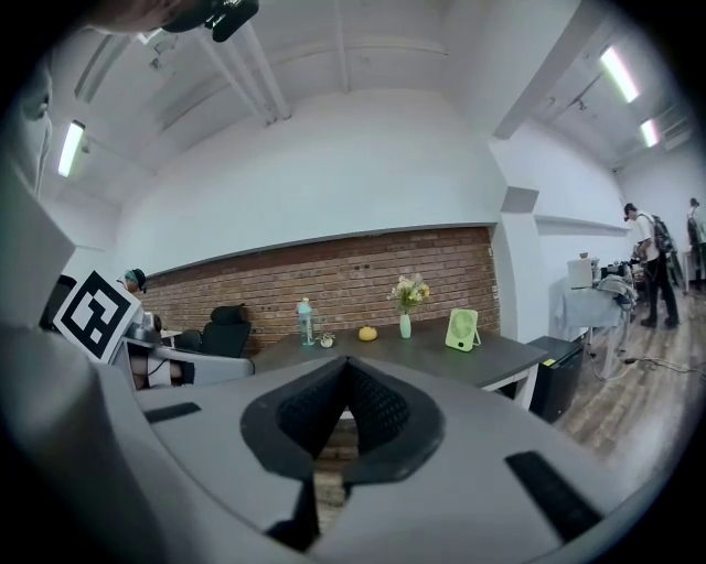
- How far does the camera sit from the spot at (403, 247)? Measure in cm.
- 120.5 cm.
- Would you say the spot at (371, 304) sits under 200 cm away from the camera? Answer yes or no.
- Yes.
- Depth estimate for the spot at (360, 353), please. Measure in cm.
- 73.0 cm.
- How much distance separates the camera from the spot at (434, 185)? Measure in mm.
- 1080 mm.
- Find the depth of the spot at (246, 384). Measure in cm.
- 6.2 cm.
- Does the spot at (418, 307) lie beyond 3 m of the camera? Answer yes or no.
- No.
